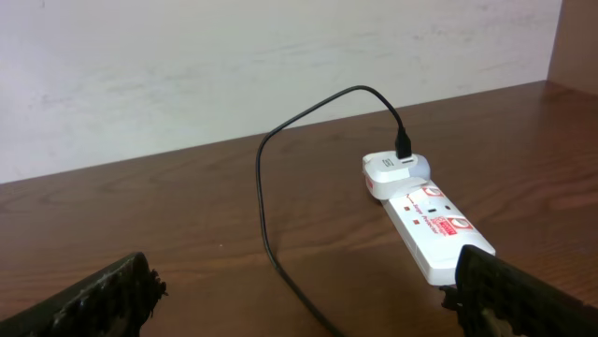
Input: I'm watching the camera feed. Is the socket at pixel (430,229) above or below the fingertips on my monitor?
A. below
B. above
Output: B
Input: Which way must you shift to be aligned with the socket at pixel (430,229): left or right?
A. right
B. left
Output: A
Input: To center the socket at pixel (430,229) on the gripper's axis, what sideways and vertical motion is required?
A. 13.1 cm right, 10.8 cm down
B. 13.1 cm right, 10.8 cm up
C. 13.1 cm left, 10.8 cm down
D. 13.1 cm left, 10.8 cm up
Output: A
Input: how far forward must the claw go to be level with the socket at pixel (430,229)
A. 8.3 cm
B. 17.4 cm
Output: B
